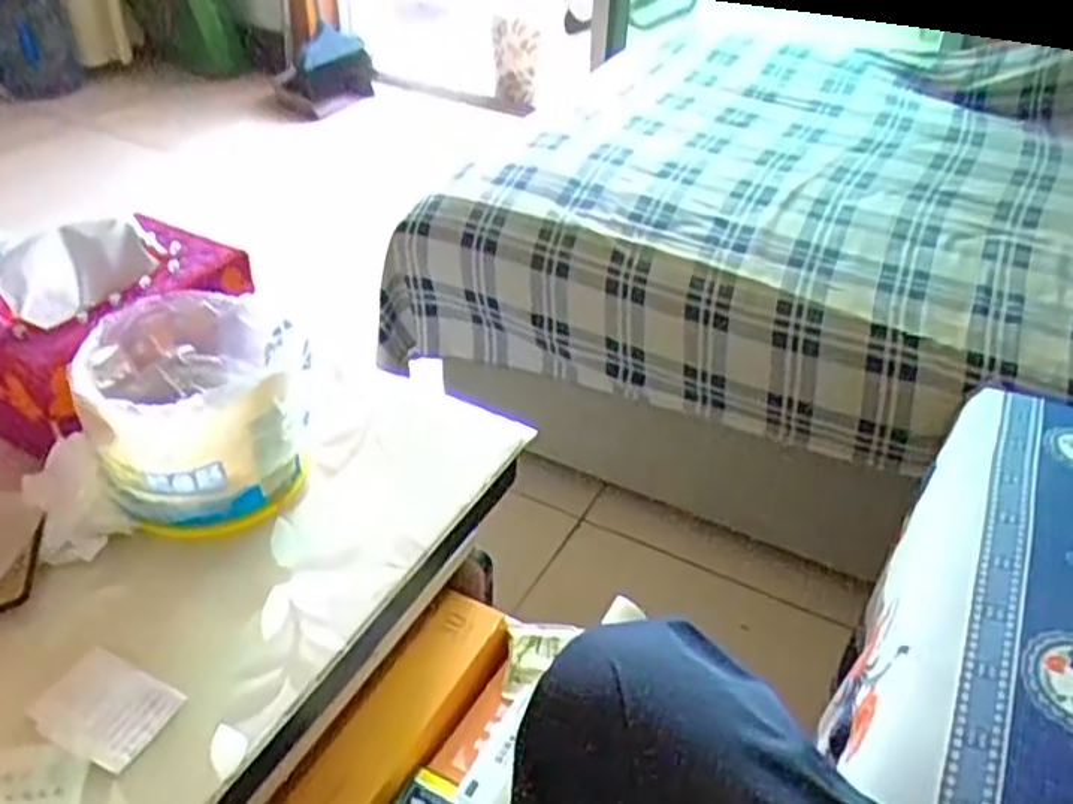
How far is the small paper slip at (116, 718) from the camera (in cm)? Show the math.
Opposite edges: (138, 667), (66, 750)
True size ≈ 6.3 cm
Apparent size = √((138 − 66)² + (750 − 667)²) = 110 px
Focal length ≈ 920 px
Depth = focal length × true size ÷ apparent size = 920 × 6.3 ÷ 110 = 52.7 cm
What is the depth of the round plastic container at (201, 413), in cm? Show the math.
Opposite edges: (187, 290), (187, 537)
True size ≈ 17.6 cm
Apparent size = 537 − 290 = 247 px
Depth = focal length × true size ÷ apparent size = 920 × 17.6 ÷ 247 = 65.6 cm
